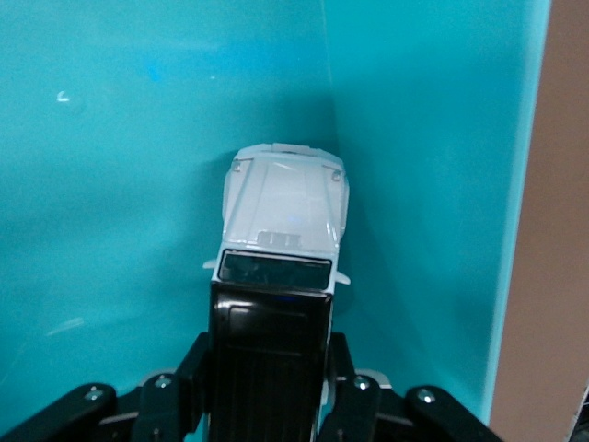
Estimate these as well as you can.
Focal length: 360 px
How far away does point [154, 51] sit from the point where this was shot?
Estimated at 14.8 centimeters.

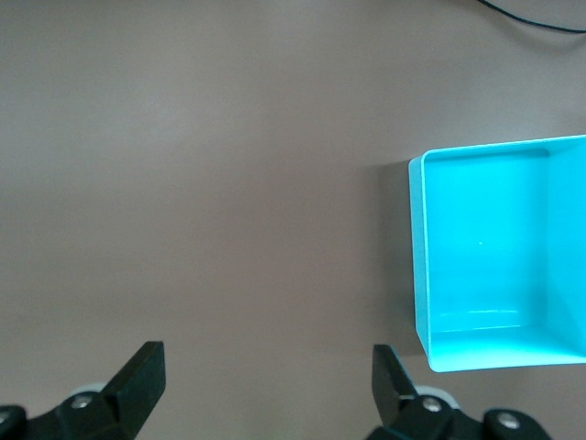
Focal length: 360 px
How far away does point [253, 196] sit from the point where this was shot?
Estimated at 58.2 centimeters.

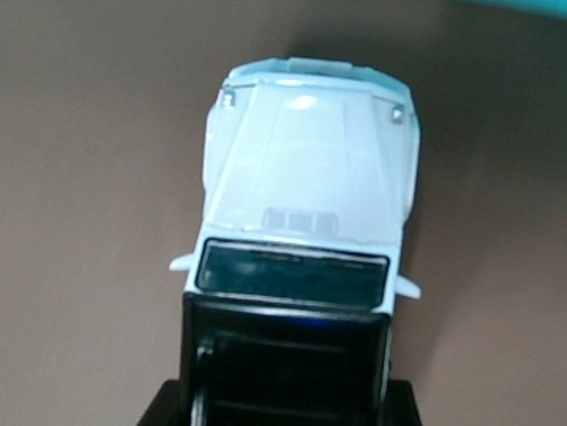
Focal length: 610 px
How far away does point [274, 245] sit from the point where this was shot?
Estimated at 13.5 centimeters.

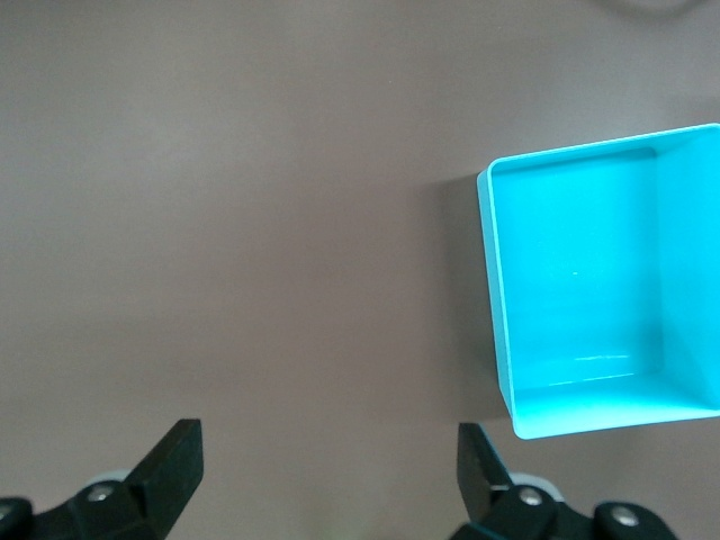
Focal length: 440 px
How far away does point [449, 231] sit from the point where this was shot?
Estimated at 55.8 centimeters.

